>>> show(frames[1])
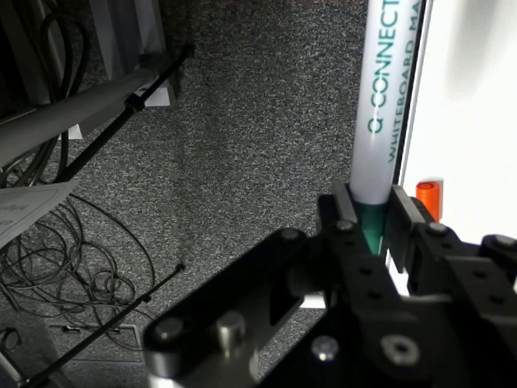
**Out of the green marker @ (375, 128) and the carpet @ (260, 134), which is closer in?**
green marker

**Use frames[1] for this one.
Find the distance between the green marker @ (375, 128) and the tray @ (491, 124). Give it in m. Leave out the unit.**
0.191

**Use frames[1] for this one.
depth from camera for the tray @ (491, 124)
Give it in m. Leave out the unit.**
0.278

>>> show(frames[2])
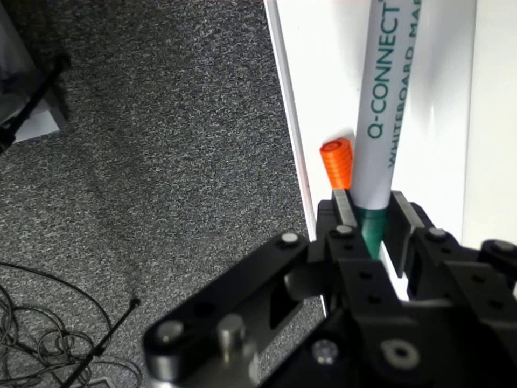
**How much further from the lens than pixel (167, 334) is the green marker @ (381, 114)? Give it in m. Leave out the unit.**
0.057

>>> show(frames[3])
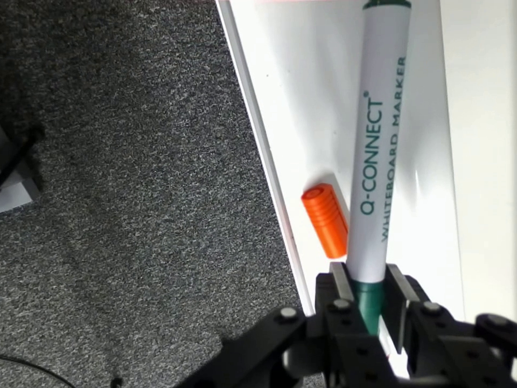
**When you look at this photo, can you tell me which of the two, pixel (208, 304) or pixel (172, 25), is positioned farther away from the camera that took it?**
pixel (208, 304)

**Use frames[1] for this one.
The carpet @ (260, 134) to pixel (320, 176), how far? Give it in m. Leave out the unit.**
0.206

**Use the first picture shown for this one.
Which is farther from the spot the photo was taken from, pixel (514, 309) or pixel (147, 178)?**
pixel (147, 178)

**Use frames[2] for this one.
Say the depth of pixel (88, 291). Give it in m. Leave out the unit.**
1.067

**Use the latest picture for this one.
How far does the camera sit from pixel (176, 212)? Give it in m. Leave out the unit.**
0.980

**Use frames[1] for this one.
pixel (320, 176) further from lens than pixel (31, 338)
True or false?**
false

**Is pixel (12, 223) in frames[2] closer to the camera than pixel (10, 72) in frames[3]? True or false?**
false

